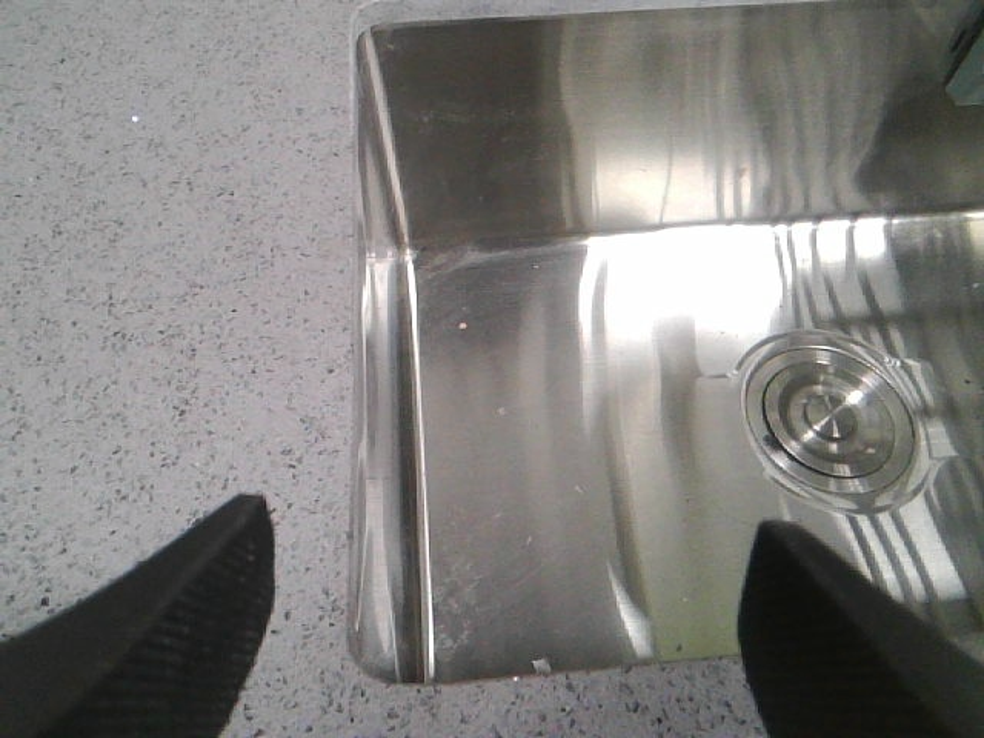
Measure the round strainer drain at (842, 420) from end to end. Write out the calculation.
Real size ≈ 11.0 cm
Opposite edges: (747, 420), (912, 420)
Apparent size = 912 - 747 = 165 px
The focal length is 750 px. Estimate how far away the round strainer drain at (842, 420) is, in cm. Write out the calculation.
Depth = focal length · real size / apparent size = 750 · 11.0 / 165 = 50.0 cm
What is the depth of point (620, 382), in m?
0.513
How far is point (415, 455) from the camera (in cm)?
47.1
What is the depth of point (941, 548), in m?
0.464
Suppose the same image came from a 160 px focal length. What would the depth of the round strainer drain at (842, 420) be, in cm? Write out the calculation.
Depth = focal length · real size / apparent size = 160 · 11.0 / 165 = 10.7 cm
